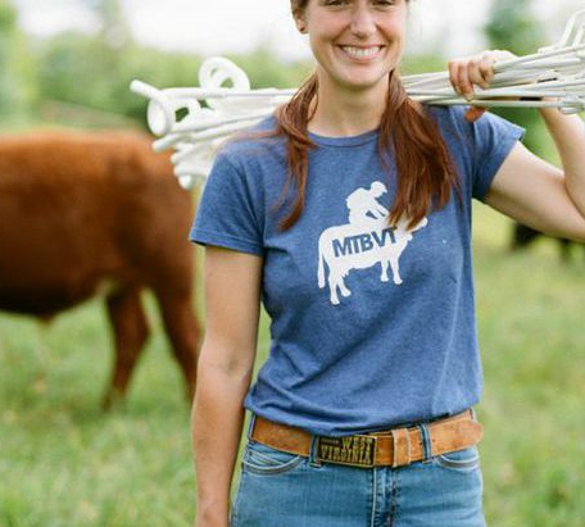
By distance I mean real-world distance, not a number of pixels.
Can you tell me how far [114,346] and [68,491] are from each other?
7.73 feet

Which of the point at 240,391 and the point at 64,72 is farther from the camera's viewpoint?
the point at 64,72

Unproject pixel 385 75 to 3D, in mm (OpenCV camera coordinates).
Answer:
(190, -386, 2033)

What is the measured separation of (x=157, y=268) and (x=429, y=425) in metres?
4.43

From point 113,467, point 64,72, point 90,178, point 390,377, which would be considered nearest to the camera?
point 390,377

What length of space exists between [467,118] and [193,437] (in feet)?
2.94

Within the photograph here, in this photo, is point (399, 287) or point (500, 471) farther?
point (500, 471)

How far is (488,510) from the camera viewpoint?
180 inches

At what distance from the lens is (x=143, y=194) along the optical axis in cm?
622

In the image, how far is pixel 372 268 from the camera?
1.99m

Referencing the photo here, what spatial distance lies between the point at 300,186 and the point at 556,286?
1115cm

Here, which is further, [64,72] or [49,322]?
[64,72]

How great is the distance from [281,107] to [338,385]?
61 cm

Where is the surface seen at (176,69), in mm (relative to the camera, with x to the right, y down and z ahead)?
(-4630, -7739, 40135)

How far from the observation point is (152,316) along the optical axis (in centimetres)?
917

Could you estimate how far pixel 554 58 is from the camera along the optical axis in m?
2.03

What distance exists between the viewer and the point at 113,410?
603 centimetres

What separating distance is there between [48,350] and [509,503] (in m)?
3.94

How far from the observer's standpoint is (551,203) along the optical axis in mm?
2127

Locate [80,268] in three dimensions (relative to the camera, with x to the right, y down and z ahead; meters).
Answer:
(-1.27, 0.03, 6.08)

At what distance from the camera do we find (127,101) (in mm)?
39913

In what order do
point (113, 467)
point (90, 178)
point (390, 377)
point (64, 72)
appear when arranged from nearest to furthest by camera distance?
point (390, 377) → point (113, 467) → point (90, 178) → point (64, 72)

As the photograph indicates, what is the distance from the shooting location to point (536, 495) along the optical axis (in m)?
4.72
